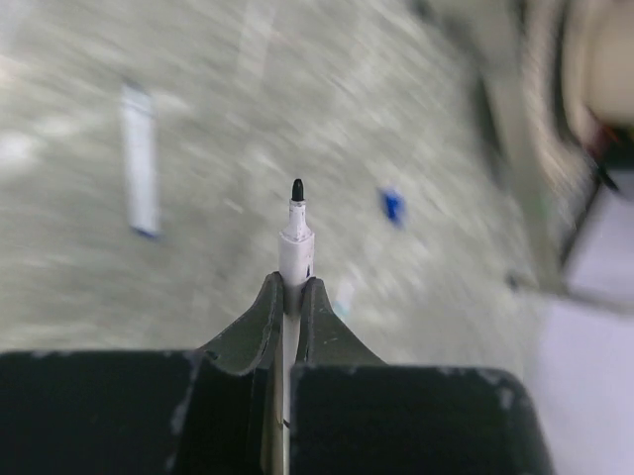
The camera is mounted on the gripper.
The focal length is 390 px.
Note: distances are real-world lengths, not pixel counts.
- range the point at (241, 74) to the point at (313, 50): 6 cm
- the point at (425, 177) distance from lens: 39 cm
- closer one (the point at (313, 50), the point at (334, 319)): The point at (334, 319)
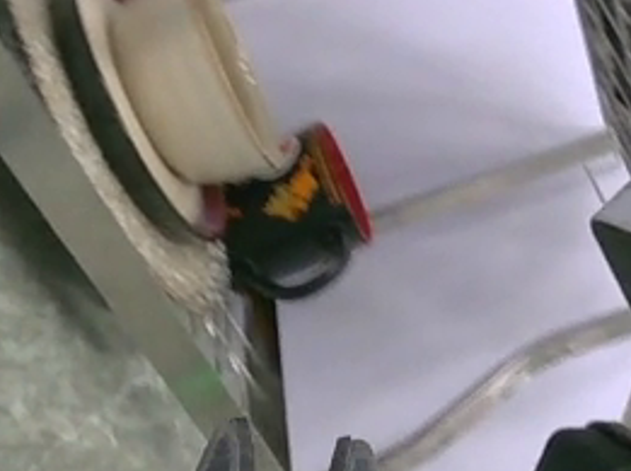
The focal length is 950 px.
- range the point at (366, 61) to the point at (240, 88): 23 cm
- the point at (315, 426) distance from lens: 82 cm
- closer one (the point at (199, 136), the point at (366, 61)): The point at (199, 136)
